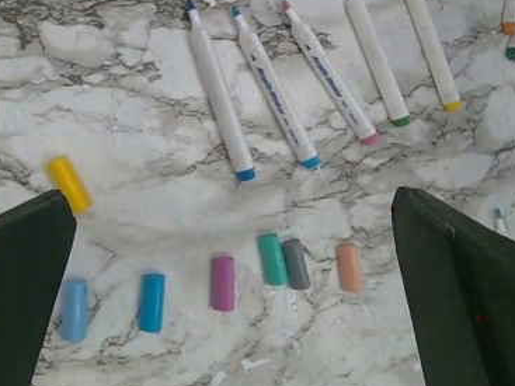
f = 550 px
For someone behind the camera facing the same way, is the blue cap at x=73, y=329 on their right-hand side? no
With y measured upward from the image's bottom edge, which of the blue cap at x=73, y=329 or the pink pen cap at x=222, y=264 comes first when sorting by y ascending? the blue cap
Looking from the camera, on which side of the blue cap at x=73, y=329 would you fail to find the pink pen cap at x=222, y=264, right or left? left
